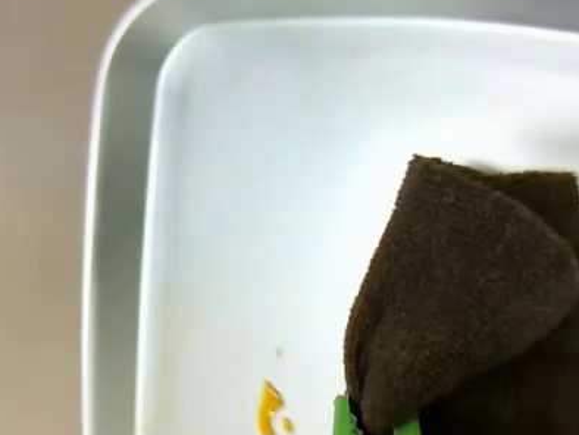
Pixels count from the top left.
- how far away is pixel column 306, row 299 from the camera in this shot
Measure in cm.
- 21.4 centimeters
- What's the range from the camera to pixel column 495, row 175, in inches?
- 6.7 inches
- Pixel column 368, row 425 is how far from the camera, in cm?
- 11.9 centimeters
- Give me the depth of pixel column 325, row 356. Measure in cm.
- 21.0 centimeters
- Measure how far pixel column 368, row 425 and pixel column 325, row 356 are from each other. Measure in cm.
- 9.2 centimeters
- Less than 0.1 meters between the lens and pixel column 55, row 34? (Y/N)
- N
